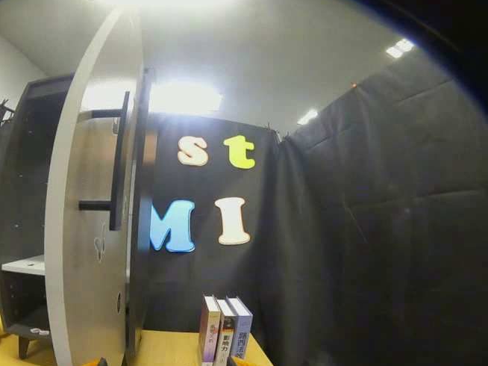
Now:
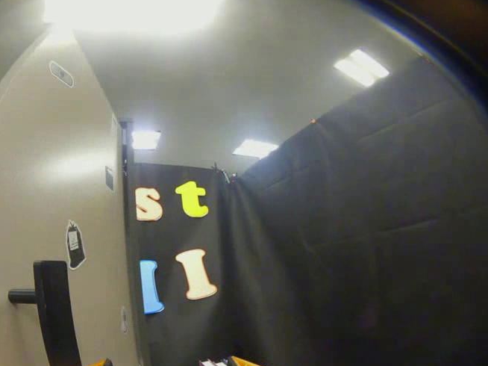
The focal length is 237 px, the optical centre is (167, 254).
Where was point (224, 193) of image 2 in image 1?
[273, 150]
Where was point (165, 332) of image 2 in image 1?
[189, 272]
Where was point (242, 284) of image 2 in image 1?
[277, 236]
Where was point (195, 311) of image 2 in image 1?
[225, 256]
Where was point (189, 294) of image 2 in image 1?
[222, 239]
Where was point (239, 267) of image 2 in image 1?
[277, 220]
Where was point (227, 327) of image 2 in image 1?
[253, 276]
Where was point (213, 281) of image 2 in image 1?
[247, 230]
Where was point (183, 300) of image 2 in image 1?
[215, 244]
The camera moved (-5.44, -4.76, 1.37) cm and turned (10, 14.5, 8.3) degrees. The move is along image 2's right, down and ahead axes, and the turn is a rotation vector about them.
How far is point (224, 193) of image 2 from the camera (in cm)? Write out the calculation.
In image 1: (273, 150)
Lens distortion: too large to triangulate
Estimated depth: about 54.3 cm
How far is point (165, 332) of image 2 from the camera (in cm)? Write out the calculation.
In image 1: (189, 272)
Lens distortion: too large to triangulate
Estimated depth: about 44.7 cm
